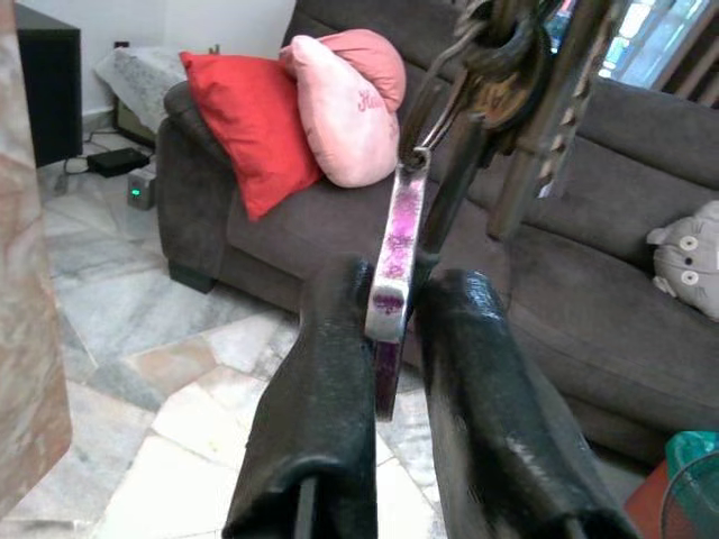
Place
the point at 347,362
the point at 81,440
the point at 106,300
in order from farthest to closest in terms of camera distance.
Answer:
1. the point at 106,300
2. the point at 81,440
3. the point at 347,362

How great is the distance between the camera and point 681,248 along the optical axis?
1.285 m

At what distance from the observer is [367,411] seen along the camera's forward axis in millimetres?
61

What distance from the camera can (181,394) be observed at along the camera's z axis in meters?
1.006

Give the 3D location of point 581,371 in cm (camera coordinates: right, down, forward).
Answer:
(52.3, 23.2, 106.5)

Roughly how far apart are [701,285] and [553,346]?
0.536 m

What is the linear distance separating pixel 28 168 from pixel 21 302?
5.64 inches

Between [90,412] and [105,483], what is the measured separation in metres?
0.156

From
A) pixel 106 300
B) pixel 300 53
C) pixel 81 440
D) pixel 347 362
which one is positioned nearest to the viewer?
pixel 347 362

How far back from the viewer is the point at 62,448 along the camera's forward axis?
62.9 centimetres

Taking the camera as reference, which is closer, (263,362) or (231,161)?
(231,161)

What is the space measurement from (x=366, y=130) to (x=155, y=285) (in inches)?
27.67

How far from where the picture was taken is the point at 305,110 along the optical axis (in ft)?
3.322

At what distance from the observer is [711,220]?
127.7 cm

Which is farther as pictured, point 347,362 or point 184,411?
point 184,411

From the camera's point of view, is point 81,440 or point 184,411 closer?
point 81,440

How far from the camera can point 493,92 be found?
8.4cm

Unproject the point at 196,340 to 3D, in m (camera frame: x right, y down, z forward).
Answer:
(-0.411, 0.171, 1.137)

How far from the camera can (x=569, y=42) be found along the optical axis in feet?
0.259

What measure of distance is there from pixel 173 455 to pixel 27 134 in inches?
27.55

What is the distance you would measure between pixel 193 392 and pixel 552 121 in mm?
1067

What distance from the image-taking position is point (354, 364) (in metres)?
0.066

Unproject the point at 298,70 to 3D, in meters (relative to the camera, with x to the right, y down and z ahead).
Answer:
(-0.136, -0.448, 0.997)
